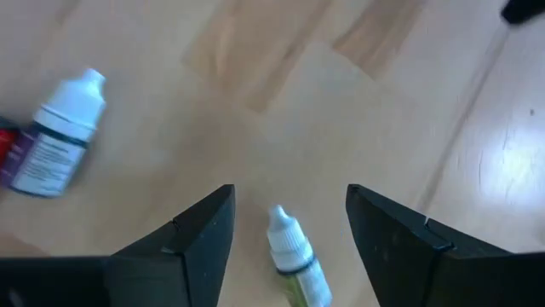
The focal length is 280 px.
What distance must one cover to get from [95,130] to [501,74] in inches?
8.64

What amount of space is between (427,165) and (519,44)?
99 millimetres

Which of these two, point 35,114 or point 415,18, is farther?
point 415,18

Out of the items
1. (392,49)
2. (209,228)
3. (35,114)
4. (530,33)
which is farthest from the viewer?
(530,33)

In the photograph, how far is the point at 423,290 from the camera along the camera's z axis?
0.063 metres

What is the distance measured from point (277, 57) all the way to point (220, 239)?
8.7 centimetres

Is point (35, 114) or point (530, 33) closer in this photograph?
point (35, 114)

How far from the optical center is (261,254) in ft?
0.428

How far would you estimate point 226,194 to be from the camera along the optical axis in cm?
9.5

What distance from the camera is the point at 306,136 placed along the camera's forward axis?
13.5cm

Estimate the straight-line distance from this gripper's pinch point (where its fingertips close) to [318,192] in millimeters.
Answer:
31

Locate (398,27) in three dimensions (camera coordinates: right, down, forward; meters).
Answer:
(0.068, -0.067, 0.147)

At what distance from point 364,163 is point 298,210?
4.2cm

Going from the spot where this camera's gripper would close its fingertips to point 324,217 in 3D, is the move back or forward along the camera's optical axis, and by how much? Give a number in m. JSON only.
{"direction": "forward", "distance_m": 0.029}

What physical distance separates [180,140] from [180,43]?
0.042 meters

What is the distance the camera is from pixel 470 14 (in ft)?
0.520

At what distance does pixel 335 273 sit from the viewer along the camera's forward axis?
140 mm

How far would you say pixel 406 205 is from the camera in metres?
0.150

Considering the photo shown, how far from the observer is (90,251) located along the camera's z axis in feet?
0.370

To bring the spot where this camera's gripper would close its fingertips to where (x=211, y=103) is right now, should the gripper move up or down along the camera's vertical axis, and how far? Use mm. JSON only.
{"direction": "up", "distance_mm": 41}

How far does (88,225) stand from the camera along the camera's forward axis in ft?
0.369

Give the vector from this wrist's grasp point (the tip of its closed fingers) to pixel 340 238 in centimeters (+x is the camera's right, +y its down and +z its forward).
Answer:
(2.4, 2.5, 3.1)

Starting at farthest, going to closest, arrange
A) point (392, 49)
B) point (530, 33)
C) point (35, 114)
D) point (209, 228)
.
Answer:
point (530, 33) → point (392, 49) → point (35, 114) → point (209, 228)

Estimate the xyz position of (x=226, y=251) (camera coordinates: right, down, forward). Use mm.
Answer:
(-15, 33, 93)

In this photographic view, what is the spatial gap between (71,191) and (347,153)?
12.4 cm

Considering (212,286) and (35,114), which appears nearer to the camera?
(212,286)

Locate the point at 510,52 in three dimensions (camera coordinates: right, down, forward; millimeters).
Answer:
(145, -61, 166)
